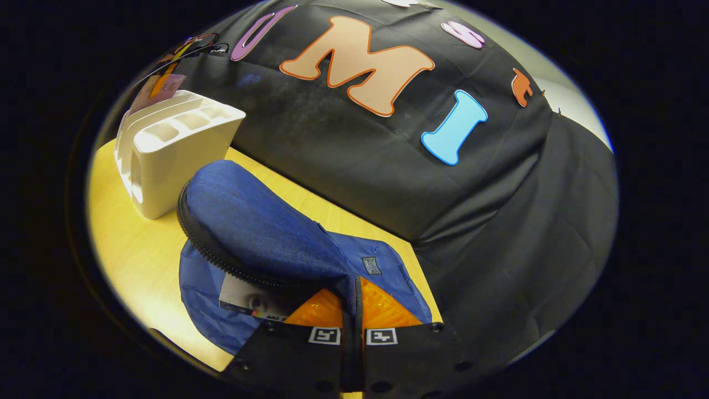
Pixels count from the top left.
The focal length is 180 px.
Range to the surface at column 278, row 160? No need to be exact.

0.50 metres

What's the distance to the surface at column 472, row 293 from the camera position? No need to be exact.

0.57 metres

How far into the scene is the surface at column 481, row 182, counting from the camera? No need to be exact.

0.55 metres

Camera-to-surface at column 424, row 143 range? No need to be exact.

0.49 metres

